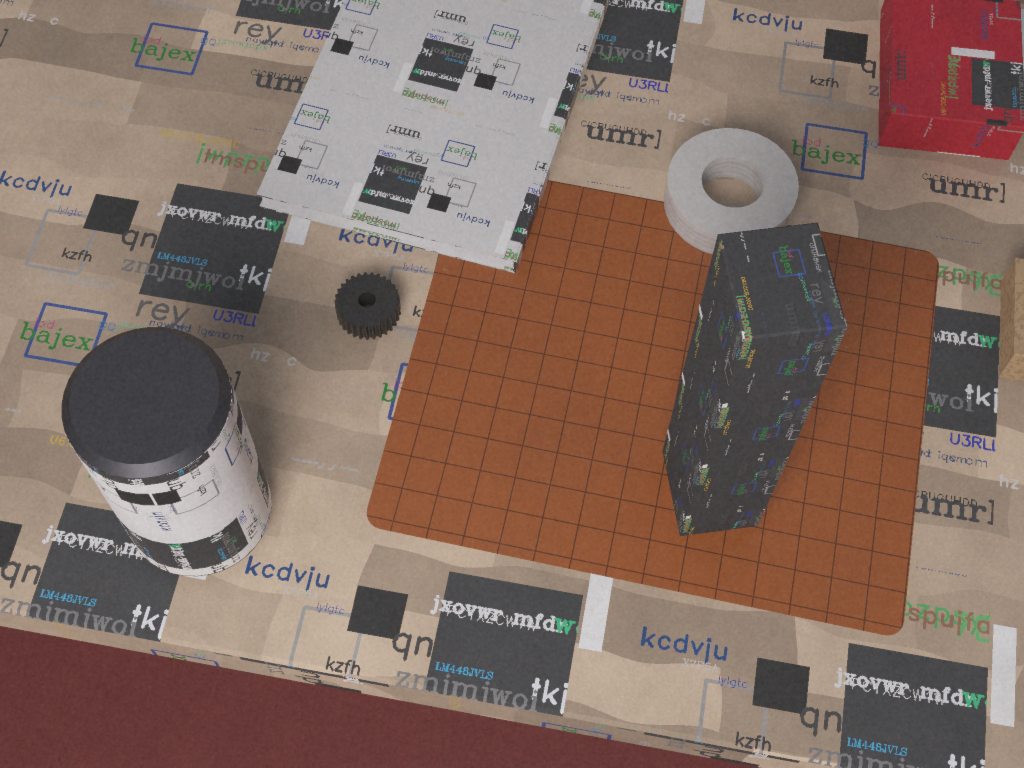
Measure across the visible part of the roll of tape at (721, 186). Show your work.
Real span ≈ 7.0 cm
Edges: (665, 208), (790, 161)
Span in the image = √((790 − 665)² + (208 − 161)²) = 134 px
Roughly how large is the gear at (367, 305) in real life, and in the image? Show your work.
Real span ≈ 3.3 cm
Edges: (363, 274), (372, 338)
Span in the image = √((372 − 363)² + (338 − 274)²) = 65 px
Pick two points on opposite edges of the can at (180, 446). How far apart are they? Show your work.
Real span ≈ 6.2 cm
Edges: (99, 487), (242, 416)
Span in the image = √((242 − 99)² + (487 − 416)²) = 160 px
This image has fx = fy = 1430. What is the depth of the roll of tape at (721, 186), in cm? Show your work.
Depth = focal length × real span / span in the image = 1430 × 7.0 / 134 = 74.7 cm
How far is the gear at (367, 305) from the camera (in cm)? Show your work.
Depth = focal length × real span / span in the image = 1430 × 3.3 / 65 = 72.6 cm
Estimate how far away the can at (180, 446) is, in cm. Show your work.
Depth = focal length × real span / span in the image = 1430 × 6.2 / 160 = 55.4 cm
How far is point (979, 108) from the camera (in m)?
0.740
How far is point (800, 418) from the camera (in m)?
0.560
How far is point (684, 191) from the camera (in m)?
0.727
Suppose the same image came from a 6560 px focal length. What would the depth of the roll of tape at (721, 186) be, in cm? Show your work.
Depth = focal length × real span / span in the image = 6560 × 7.0 / 134 = 342.7 cm
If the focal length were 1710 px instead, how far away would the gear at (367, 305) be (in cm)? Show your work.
Depth = focal length × real span / span in the image = 1710 × 3.3 / 65 = 86.8 cm
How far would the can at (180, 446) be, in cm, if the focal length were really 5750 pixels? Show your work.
Depth = focal length × real span / span in the image = 5750 × 6.2 / 160 = 222.8 cm
